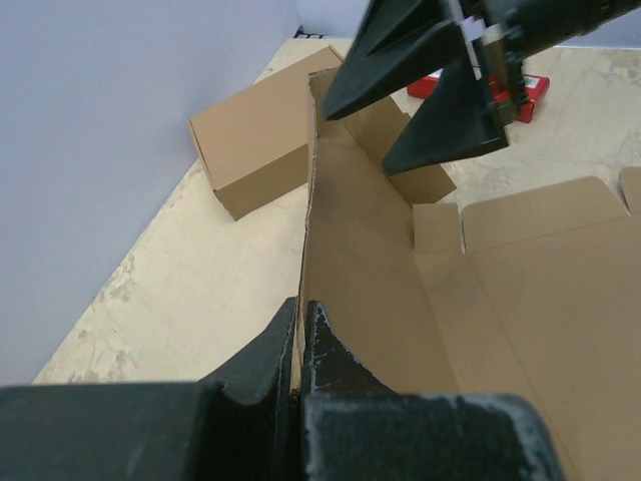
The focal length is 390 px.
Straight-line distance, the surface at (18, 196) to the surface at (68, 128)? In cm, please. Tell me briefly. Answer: Between the surface at (18, 196) and the surface at (68, 128), the distance is 10.0 cm.
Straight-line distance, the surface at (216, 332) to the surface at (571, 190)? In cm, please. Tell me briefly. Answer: Between the surface at (216, 332) and the surface at (571, 190), the distance is 45.0 cm.
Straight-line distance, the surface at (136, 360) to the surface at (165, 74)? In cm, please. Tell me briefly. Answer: Between the surface at (136, 360) and the surface at (165, 74), the distance is 40.8 cm.
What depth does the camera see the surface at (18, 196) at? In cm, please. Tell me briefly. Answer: Relative to the camera, the surface at (18, 196) sits at a depth of 44.7 cm.
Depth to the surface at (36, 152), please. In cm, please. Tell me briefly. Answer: The distance from the camera to the surface at (36, 152) is 45.3 cm.
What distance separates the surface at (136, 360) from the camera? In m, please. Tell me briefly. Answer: From the lens, the surface at (136, 360) is about 0.485 m away.
